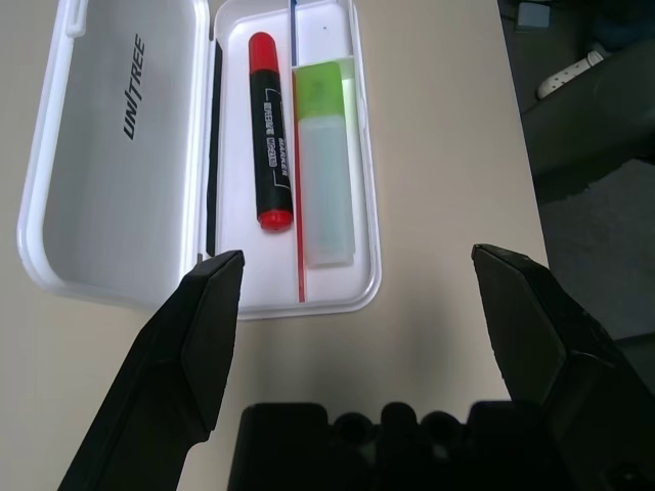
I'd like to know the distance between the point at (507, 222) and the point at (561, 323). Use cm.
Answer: approximately 11.9cm
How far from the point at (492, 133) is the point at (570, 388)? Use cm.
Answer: approximately 15.7cm
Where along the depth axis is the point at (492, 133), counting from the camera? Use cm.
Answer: approximately 20.5cm
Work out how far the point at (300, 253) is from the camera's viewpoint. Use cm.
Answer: approximately 19.7cm
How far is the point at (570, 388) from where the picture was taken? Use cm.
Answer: approximately 7.8cm
